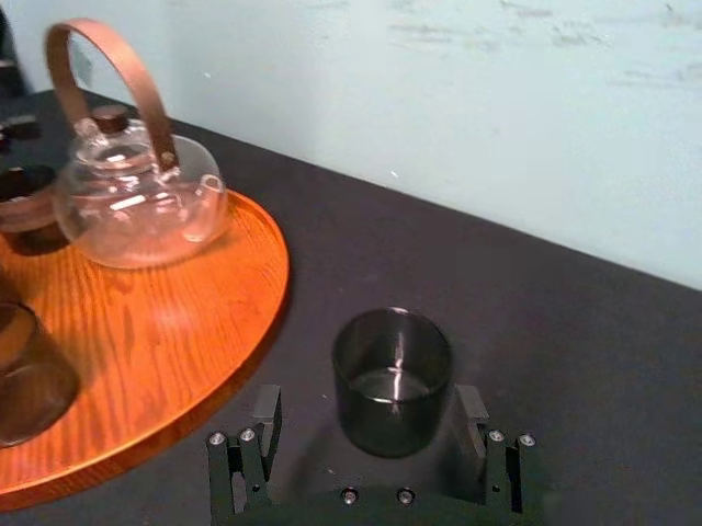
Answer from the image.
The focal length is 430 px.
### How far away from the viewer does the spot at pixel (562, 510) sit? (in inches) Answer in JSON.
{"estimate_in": 9}

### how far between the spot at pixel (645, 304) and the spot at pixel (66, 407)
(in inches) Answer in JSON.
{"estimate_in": 17}

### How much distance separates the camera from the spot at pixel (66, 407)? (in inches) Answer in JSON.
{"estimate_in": 11}

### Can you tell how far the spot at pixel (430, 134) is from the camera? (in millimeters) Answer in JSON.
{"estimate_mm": 421}

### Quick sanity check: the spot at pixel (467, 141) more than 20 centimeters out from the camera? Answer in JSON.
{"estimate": true}

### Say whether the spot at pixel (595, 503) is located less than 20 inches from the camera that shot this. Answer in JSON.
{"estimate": true}

